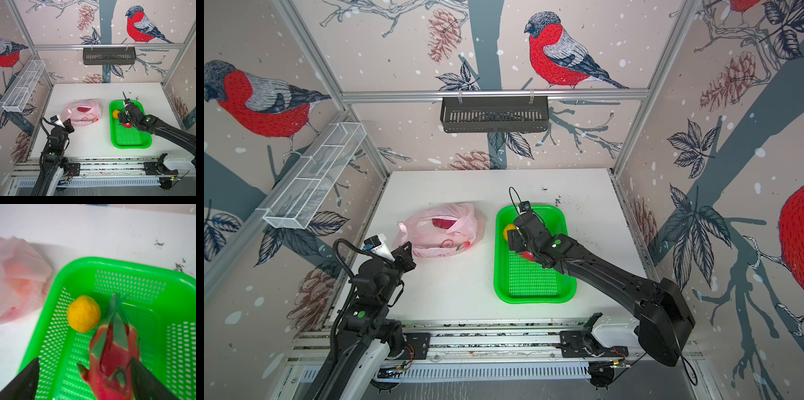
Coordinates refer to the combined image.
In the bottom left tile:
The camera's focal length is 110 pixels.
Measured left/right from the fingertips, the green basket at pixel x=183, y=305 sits 178 mm to the right.
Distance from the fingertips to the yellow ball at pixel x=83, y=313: 113 mm.
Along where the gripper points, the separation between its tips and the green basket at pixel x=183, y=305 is 107 mm.
